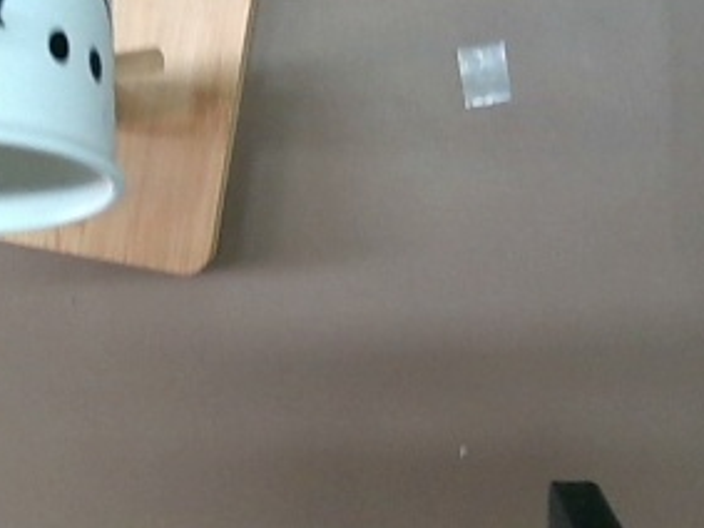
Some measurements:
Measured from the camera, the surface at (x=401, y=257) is 503 millimeters away.
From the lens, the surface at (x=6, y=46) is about 228 millimeters away.
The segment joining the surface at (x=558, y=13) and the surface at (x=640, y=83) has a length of 54 millimeters.
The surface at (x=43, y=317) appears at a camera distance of 531 millimeters.
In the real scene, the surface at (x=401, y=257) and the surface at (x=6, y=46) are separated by 300 millimeters, point to point.
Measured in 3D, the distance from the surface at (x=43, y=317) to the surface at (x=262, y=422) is 133 millimeters.
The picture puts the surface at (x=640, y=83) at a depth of 479 millimeters.
